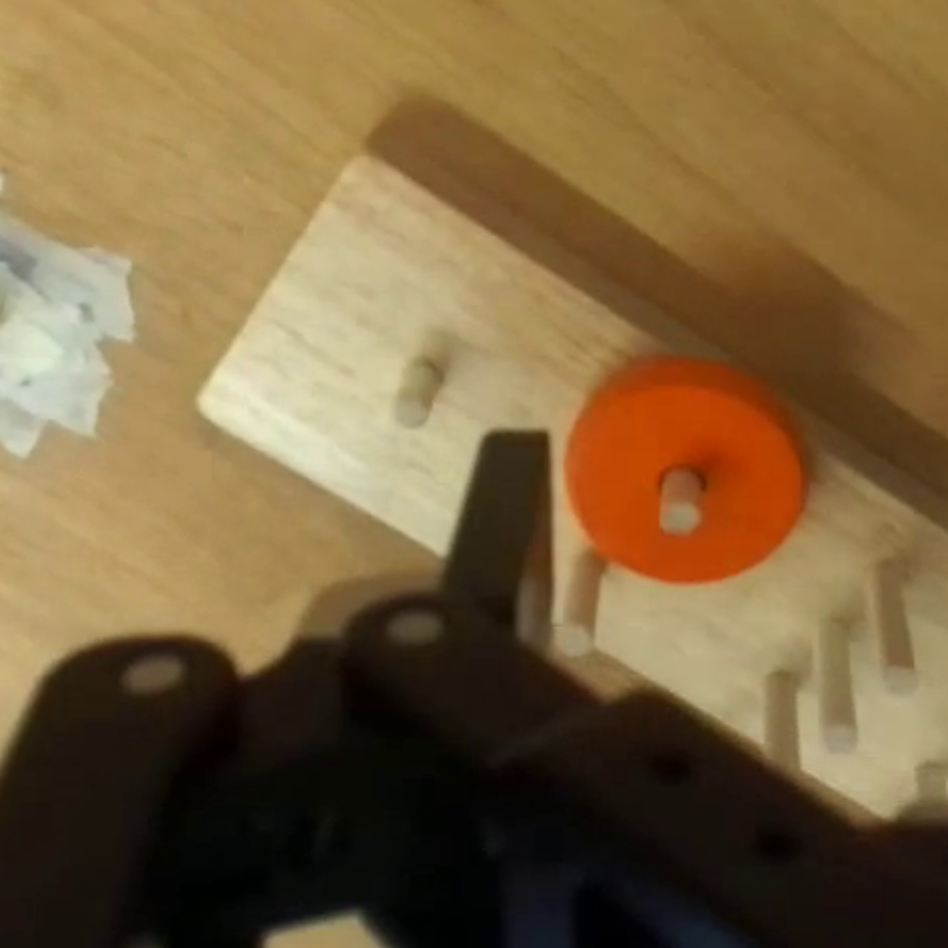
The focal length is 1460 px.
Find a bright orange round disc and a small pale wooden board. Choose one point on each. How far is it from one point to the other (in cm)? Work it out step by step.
Bright orange round disc: pixel (739, 470), depth ≈ 21.4 cm
Small pale wooden board: pixel (380, 290), depth ≈ 22.0 cm
Gap across the image ≈ 6.0 cm
Depth gap = 22.0 - 21.4 = 0.6 cm
Distance = √(gap across the image² + depth gap²) = √(6.0² + 0.6²) = 6.0 cm
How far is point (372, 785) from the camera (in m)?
0.11
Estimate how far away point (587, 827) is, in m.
0.09
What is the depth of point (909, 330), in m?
0.23
